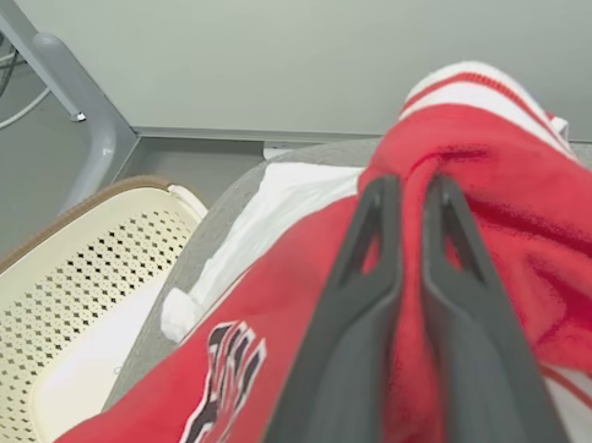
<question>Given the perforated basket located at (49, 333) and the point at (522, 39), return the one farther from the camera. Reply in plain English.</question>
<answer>Of the perforated basket located at (49, 333) and the point at (522, 39), the one farther from the camera is the perforated basket located at (49, 333).</answer>
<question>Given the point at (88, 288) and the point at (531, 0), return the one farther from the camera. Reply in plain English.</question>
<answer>Of the point at (88, 288) and the point at (531, 0), the one farther from the camera is the point at (88, 288).</answer>
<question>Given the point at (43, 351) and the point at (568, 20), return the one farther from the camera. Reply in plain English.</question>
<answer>Of the point at (43, 351) and the point at (568, 20), the one farther from the camera is the point at (43, 351).</answer>
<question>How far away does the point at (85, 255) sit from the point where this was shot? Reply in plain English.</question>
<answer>In this image, the depth of the point at (85, 255) is roughly 65.5 centimeters.</answer>
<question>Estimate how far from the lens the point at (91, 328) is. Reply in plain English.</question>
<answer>From where the picture was taken, the point at (91, 328) is about 67.9 centimeters away.</answer>
